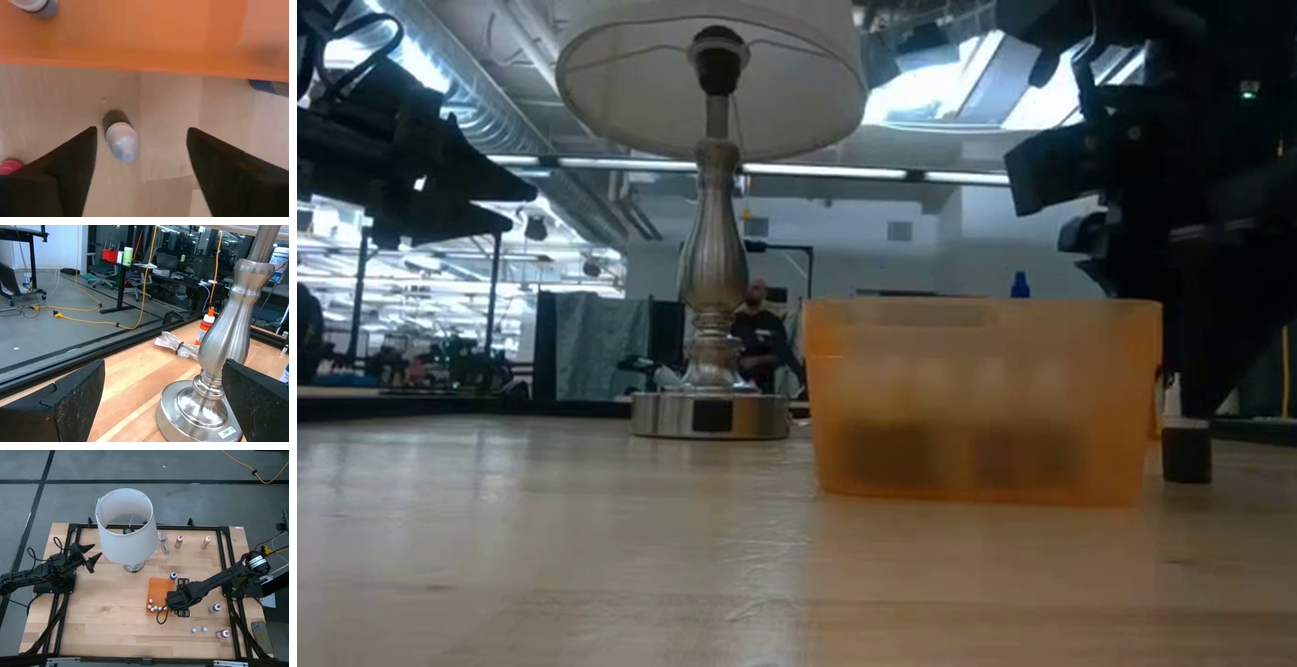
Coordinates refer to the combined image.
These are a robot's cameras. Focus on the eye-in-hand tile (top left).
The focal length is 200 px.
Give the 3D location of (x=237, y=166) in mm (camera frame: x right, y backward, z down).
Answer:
(32, -71, 20)

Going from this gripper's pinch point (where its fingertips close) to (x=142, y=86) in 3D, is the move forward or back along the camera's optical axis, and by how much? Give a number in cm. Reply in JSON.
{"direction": "forward", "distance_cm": 2.6}

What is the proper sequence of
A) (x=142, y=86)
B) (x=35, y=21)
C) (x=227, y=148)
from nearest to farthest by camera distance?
(x=227, y=148) < (x=35, y=21) < (x=142, y=86)

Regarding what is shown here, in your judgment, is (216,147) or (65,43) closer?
(216,147)

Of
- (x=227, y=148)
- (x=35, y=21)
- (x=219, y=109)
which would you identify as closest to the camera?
(x=227, y=148)

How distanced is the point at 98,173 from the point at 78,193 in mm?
66

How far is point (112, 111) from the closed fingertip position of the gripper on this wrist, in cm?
3.7

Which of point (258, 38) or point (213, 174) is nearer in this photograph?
point (213, 174)

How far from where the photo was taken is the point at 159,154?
155 mm

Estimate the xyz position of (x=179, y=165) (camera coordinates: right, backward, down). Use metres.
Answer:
(0.028, -0.163, 0.047)

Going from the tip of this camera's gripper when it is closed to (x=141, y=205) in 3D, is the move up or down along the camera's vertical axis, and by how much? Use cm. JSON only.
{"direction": "down", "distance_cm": 6.3}

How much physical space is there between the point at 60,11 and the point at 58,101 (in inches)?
2.13

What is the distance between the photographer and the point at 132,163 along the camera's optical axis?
151 mm

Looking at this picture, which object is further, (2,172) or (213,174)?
(2,172)

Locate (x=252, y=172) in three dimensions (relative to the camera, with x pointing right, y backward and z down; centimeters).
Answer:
(3.4, -6.6, 2.1)

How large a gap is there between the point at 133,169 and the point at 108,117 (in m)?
0.05

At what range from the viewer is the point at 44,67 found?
0.378 ft

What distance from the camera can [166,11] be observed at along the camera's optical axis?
0.13m

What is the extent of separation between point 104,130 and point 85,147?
49 mm

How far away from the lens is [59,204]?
6.2cm

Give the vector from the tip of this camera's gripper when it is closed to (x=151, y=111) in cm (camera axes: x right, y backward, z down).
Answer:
(0.6, -3.3, -1.7)

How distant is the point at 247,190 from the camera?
6.7cm

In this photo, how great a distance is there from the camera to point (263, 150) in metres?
0.18

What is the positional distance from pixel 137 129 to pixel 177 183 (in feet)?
0.21

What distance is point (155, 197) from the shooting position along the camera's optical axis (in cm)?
16.5

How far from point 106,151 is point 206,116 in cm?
8.1

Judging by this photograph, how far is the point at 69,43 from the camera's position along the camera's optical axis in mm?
115
